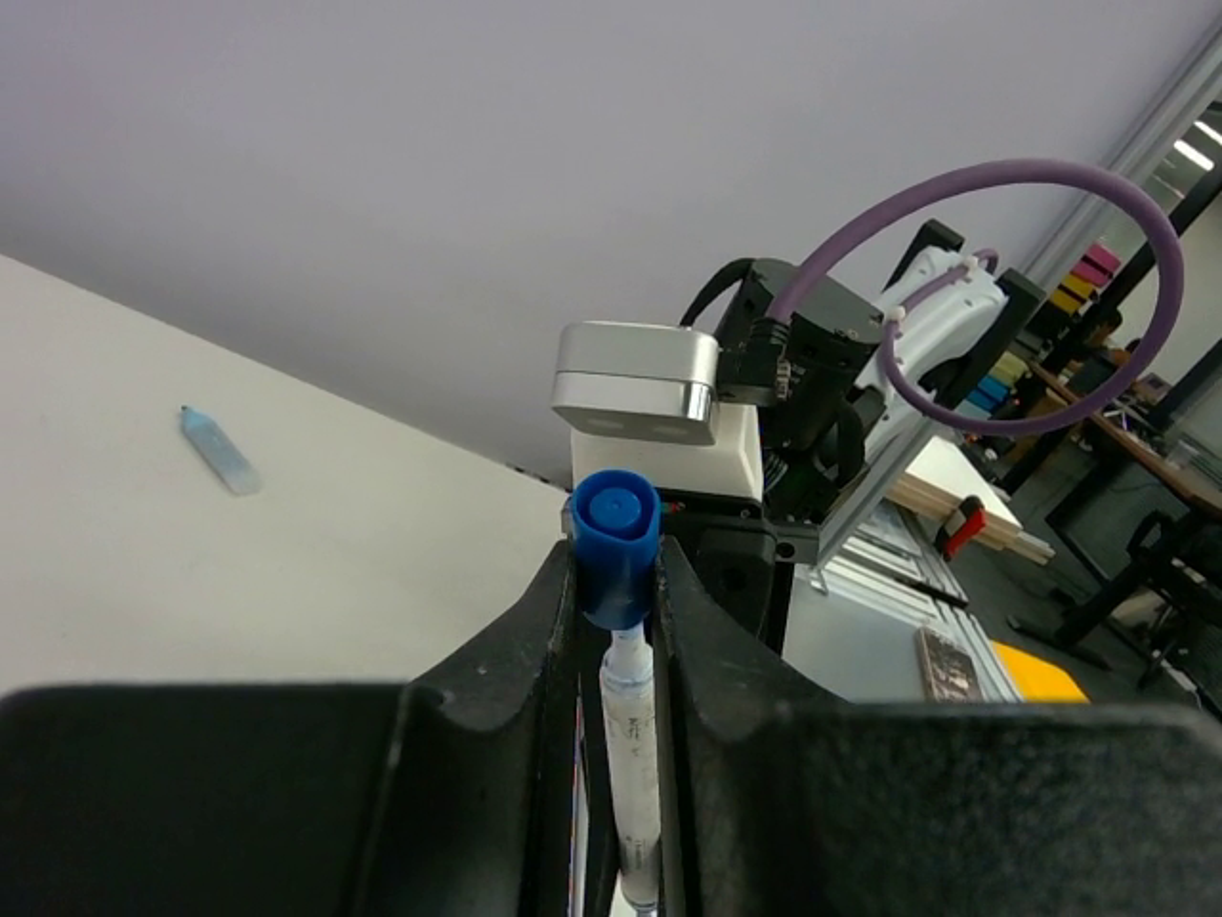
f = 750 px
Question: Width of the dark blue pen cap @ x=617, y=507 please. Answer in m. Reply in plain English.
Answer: The real-world width of the dark blue pen cap @ x=617, y=507 is close to 0.014 metres.

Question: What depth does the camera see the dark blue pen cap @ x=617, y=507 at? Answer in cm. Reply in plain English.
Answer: Seen from the camera, the dark blue pen cap @ x=617, y=507 lies at a depth of 12.6 centimetres.

